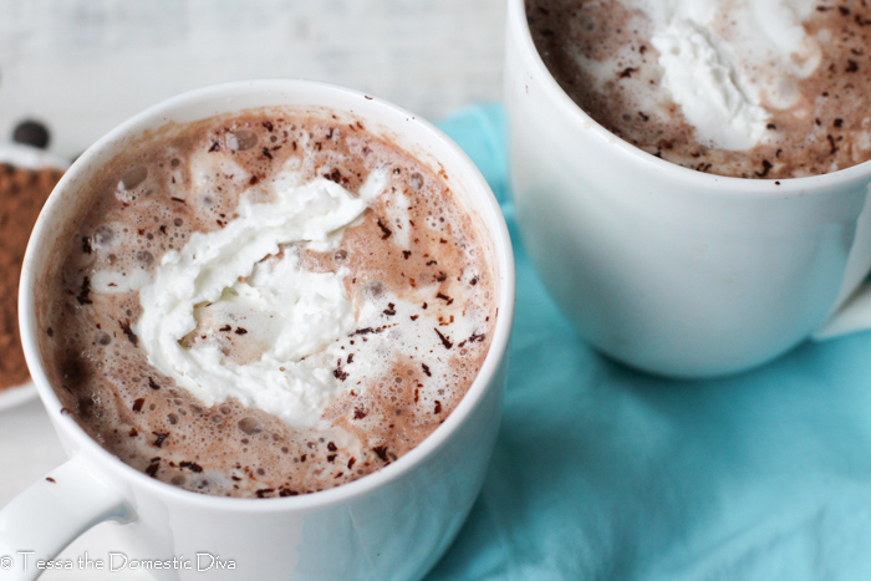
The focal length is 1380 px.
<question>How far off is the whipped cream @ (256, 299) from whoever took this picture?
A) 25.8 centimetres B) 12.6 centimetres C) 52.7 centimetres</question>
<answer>A)</answer>
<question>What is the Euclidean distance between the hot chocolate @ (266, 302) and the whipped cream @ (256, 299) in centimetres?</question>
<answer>0.2 centimetres.</answer>
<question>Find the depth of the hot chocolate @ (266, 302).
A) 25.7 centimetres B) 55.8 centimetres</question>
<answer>A)</answer>
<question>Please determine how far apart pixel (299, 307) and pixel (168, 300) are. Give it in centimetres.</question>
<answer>2.4 centimetres.</answer>
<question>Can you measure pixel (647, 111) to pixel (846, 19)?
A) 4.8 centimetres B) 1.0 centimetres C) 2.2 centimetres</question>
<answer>A)</answer>
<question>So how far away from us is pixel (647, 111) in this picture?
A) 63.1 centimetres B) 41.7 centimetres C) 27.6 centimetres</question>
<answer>C)</answer>
